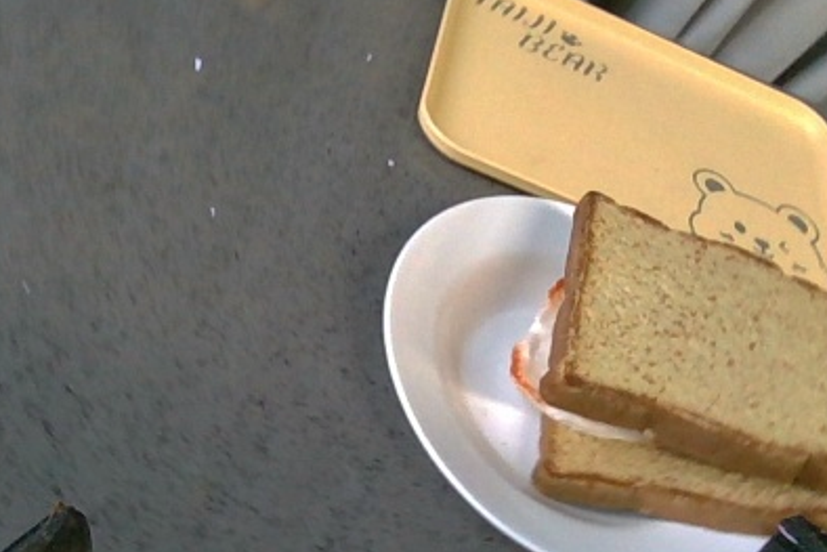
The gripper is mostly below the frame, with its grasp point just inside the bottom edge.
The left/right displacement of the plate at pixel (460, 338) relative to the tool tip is forty-four millimetres to the right.
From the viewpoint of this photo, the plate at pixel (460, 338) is three hundred eighty-three millimetres away.
